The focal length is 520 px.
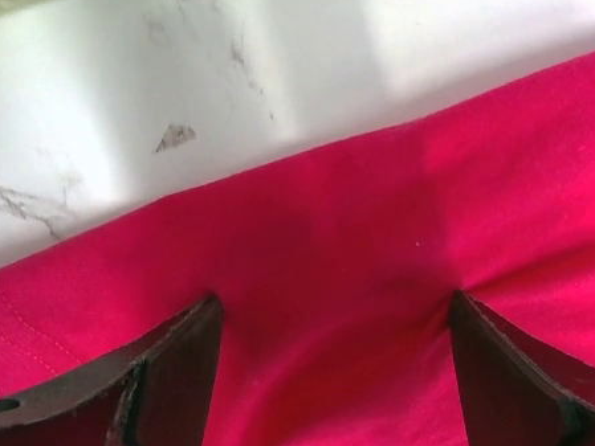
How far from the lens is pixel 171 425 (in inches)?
4.07

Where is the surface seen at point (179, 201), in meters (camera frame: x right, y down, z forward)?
(-0.032, -0.006, 0.145)

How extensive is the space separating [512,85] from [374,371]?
87 mm

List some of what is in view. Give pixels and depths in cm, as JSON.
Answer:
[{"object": "red cloth", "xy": [437, 224], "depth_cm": 13.4}]

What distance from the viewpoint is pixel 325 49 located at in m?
0.131

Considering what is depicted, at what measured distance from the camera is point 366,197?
5.41 inches

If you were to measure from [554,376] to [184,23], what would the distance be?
4.49 inches

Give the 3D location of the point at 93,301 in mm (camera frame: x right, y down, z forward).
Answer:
(-58, 23, 153)

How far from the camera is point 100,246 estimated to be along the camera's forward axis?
14.9 centimetres

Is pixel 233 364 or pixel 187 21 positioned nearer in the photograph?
pixel 187 21

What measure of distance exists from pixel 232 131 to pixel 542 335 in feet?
0.340

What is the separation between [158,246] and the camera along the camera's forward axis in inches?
5.82

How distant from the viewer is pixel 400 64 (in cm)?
13.0

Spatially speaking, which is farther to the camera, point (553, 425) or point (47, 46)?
point (47, 46)

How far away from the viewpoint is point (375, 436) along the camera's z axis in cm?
15.4

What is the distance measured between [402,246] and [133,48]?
3.37 inches

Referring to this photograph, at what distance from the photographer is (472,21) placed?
126mm

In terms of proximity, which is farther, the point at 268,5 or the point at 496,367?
the point at 268,5
